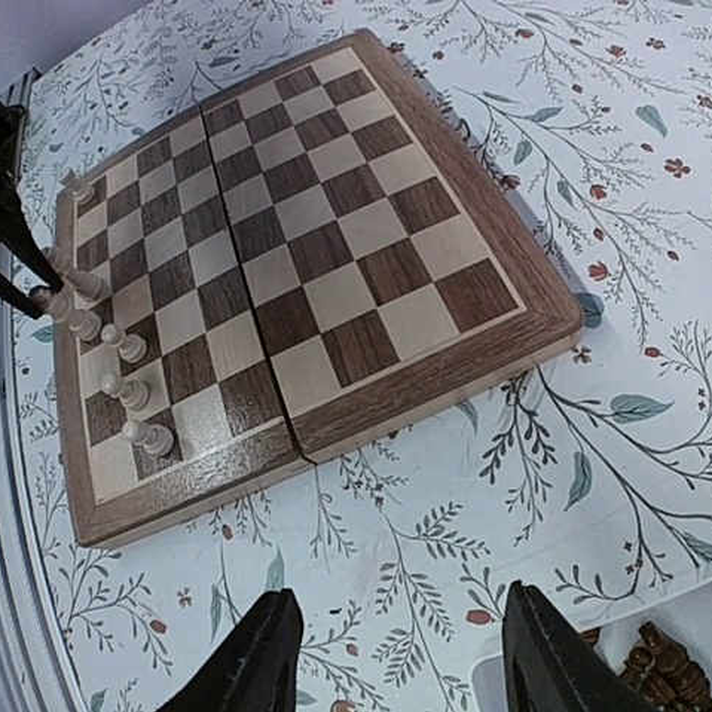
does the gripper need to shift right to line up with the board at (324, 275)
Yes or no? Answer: No
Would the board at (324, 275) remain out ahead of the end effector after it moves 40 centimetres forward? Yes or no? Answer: No
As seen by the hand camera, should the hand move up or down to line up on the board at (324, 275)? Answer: Up
